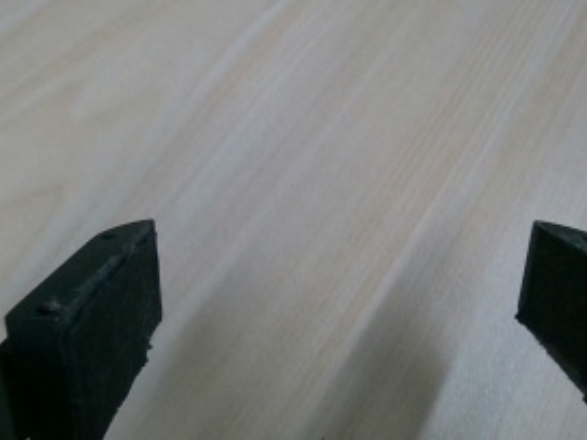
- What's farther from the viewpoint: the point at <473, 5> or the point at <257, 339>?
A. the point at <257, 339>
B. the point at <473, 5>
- B
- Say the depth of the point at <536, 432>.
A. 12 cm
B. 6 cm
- A
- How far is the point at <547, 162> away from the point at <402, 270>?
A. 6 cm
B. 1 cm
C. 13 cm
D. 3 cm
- A
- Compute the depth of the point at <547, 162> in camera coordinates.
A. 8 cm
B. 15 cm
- B
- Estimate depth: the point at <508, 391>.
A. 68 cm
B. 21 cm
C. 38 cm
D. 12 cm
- D
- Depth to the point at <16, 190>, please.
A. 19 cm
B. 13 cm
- B
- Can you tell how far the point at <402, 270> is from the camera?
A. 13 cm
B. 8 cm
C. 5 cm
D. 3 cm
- A
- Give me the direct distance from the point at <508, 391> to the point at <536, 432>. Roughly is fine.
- 1 cm
